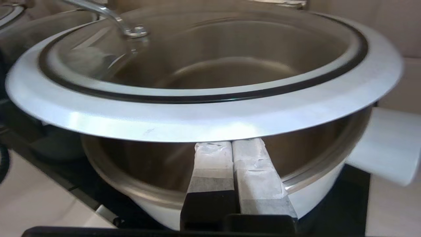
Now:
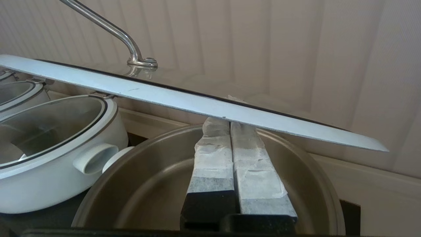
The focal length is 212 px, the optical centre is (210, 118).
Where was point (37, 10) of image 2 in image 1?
out of view
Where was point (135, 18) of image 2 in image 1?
out of view
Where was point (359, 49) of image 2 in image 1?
out of view
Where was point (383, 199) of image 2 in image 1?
[404, 87]
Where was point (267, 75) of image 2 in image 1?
out of view
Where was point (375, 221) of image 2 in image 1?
[393, 106]
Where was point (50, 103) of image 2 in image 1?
[35, 21]
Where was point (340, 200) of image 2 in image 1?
hidden
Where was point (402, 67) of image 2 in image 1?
out of view
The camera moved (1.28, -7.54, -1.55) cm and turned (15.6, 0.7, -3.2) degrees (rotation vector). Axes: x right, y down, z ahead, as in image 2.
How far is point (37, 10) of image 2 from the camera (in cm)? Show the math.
Same point in image 1: out of view, so can't triangulate
Depth: about 69.8 cm
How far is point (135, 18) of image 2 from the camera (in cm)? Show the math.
Same point in image 1: out of view, so can't triangulate
Depth: about 48.7 cm
